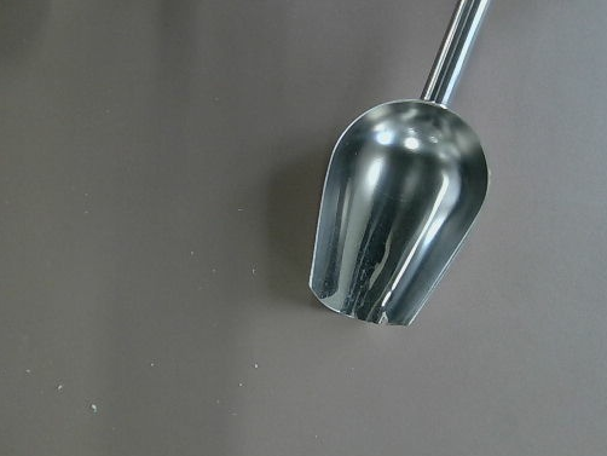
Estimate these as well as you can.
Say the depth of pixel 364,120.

I'd say 331 millimeters.

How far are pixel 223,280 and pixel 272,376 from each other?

73 millimeters or so.

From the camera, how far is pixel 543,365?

It's about 373 millimeters away.

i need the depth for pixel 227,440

Somewhere near 380 millimeters.

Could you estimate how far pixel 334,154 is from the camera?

It's roughly 335 millimeters from the lens.

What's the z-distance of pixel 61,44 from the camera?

Approximately 379 millimeters.

